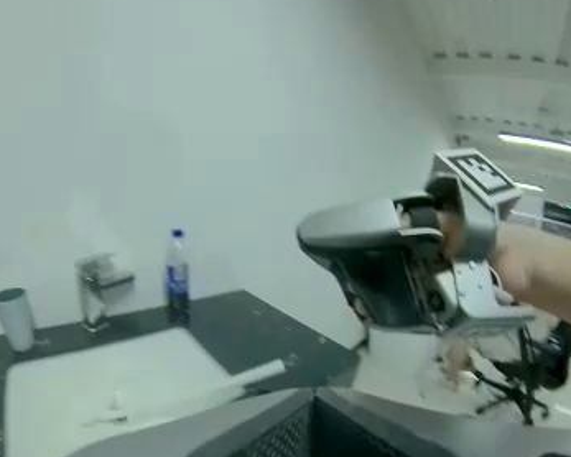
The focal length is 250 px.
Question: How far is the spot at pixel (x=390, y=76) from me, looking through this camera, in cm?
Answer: Close to 170 cm.

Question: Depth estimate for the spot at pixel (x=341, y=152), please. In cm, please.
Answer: It's about 137 cm away.

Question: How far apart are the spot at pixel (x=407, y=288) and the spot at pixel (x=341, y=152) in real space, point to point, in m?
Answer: About 1.34 m, straight-line.

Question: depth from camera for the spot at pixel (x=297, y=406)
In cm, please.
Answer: About 8 cm from the camera.

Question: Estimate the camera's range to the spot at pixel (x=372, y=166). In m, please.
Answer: Roughly 1.67 m from the viewpoint.

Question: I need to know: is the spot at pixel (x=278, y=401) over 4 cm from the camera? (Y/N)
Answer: Y

